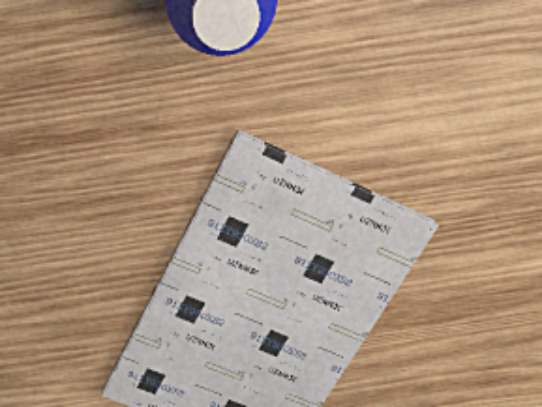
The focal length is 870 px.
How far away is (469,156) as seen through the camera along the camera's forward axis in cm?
58.6

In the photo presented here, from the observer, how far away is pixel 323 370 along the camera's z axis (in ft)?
2.067

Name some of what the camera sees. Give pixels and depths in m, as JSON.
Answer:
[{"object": "book", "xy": [265, 299], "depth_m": 0.602}]

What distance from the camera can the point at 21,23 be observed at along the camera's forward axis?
52.2cm

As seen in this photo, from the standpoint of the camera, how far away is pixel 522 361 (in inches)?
25.79

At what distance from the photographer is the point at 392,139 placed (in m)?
0.576

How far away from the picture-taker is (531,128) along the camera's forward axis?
0.583 m
